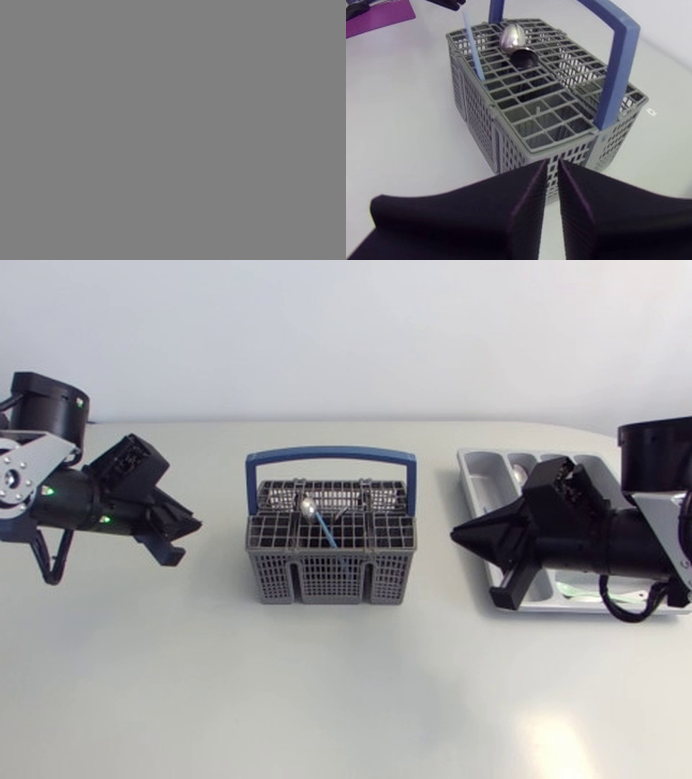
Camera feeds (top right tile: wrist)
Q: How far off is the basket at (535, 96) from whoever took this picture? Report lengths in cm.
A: 22.5 cm
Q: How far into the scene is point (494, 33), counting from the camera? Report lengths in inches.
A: 11.6 in
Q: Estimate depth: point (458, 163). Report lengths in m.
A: 0.306 m
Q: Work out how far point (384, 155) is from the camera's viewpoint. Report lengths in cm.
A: 30.1 cm
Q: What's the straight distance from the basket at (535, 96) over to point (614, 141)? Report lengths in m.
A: 0.096 m
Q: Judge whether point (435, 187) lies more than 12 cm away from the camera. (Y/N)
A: Y
